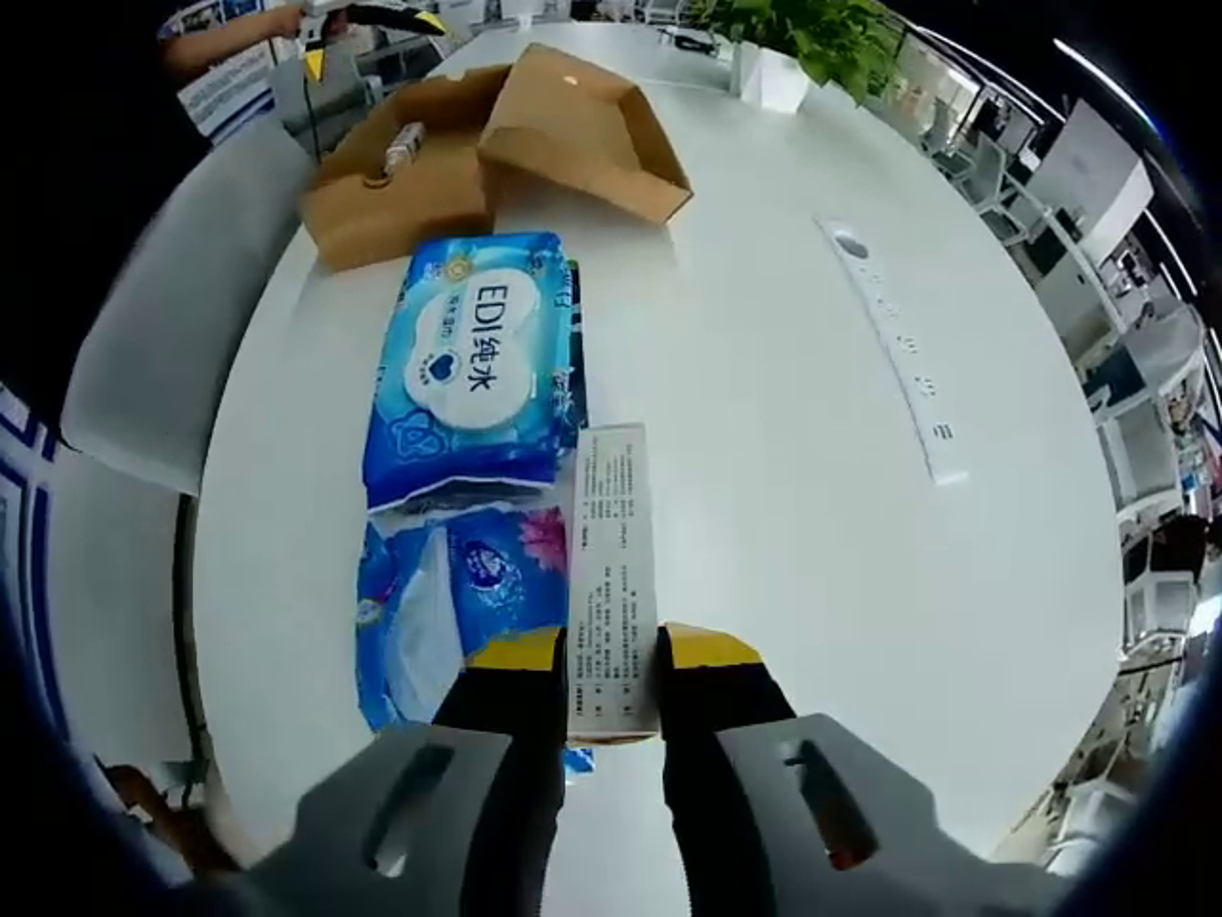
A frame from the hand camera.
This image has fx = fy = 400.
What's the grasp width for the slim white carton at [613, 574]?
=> approximately 25 millimetres
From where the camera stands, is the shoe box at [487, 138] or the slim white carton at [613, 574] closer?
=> the slim white carton
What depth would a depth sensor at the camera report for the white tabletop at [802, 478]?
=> approximately 226 millimetres
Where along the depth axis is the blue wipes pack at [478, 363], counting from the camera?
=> approximately 201 millimetres
